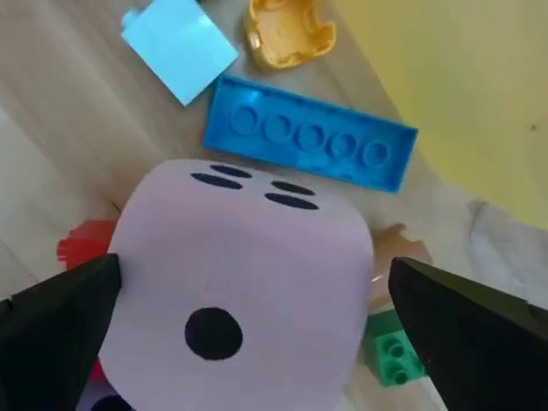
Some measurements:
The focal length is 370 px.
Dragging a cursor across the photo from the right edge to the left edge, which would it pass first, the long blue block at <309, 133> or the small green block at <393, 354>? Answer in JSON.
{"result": "the small green block"}
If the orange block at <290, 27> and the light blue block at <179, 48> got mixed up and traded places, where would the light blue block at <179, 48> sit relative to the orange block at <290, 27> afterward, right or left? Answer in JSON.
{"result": "right"}
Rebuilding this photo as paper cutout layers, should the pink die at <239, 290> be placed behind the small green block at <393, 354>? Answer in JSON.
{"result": "no"}
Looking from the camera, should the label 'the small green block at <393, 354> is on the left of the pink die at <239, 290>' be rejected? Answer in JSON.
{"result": "yes"}
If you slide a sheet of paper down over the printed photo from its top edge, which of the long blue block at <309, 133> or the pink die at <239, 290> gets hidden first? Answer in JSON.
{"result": "the long blue block"}
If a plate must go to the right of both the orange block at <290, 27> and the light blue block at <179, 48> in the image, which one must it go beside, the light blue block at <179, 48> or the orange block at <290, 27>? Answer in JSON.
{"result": "the orange block"}
